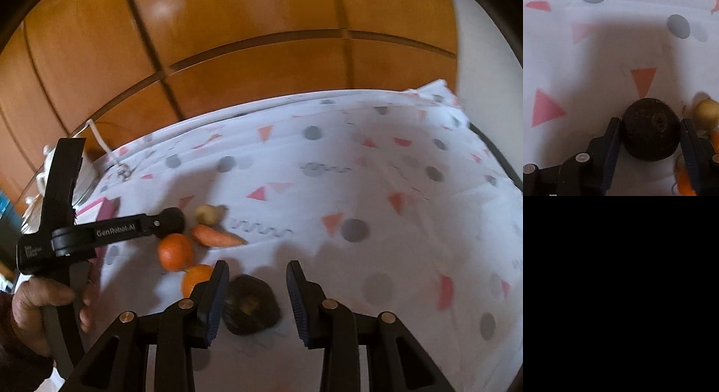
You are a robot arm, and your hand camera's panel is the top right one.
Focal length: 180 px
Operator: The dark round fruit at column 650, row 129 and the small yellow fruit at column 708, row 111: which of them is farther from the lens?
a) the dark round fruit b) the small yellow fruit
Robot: b)
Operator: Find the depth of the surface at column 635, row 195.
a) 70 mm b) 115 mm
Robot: b)
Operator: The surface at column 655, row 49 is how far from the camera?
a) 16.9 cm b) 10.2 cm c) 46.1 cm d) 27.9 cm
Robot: a)
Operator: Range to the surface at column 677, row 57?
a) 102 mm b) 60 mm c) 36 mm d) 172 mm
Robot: d)
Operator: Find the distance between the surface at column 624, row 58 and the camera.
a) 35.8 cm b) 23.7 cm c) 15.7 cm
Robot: c)
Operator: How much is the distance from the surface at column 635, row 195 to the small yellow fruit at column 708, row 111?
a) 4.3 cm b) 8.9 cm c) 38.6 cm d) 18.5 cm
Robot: b)
